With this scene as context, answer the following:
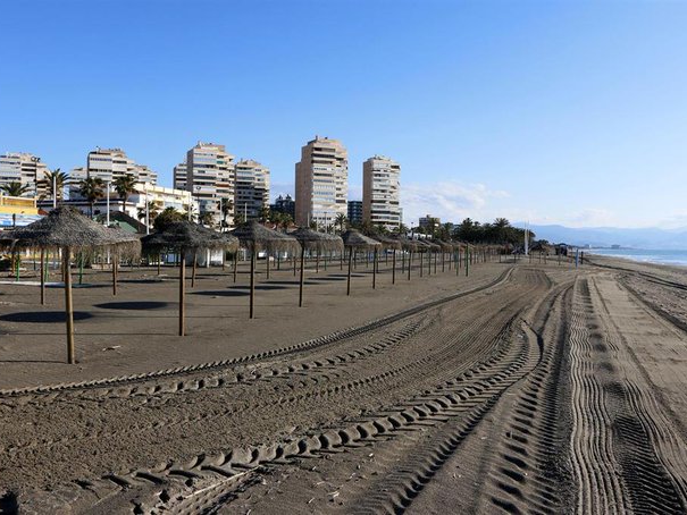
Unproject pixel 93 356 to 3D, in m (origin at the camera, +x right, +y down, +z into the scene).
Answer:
(-3.95, 1.57, 8.50)

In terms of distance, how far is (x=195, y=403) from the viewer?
248 inches

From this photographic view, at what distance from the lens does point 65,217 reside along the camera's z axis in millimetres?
8933

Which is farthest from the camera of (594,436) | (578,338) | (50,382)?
(578,338)

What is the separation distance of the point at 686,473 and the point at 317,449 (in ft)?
10.9

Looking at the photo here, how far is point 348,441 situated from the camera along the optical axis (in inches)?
205

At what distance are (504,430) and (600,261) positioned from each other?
269 feet

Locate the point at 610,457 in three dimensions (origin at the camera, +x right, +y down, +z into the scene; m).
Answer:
(2.51, 1.88, 4.98)

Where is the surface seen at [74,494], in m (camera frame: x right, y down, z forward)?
(-2.01, 1.77, 4.01)

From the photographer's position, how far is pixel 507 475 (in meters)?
4.53

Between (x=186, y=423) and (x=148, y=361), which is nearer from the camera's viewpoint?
(x=186, y=423)

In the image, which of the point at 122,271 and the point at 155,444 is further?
the point at 122,271

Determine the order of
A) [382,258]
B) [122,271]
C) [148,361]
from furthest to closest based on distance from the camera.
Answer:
[382,258], [122,271], [148,361]

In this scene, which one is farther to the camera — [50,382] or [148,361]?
[148,361]

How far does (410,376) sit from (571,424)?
2.53 metres

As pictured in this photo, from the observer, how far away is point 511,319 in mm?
14344

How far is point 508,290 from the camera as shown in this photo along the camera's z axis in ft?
77.3

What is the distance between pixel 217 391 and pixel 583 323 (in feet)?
35.1

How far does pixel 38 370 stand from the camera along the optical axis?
24.8 feet

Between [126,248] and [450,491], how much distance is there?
8.31m

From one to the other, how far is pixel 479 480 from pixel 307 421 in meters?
2.05

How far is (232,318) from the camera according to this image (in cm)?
1300

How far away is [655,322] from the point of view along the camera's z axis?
49.1 feet
